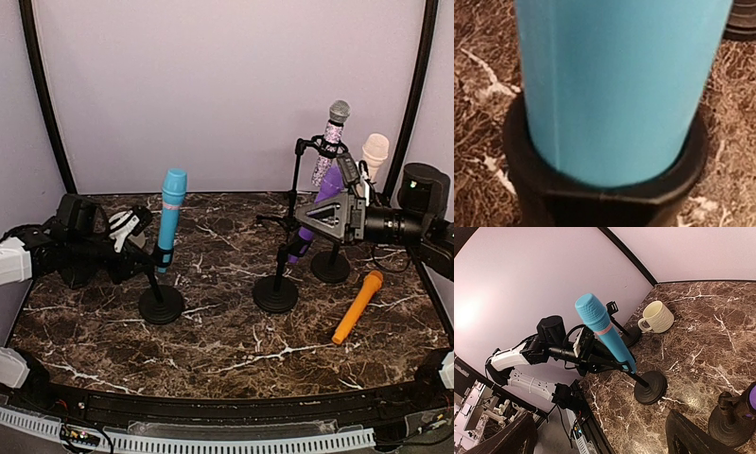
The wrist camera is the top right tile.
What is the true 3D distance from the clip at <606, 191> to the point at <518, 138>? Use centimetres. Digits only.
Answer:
2.0
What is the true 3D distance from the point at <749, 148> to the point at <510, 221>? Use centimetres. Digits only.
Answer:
17.8
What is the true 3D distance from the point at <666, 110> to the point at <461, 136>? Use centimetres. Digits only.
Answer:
23.5
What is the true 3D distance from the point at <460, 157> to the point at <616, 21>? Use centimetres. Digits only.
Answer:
24.0
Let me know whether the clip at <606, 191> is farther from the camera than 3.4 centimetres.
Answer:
Yes.
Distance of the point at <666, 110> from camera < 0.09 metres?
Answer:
Yes.
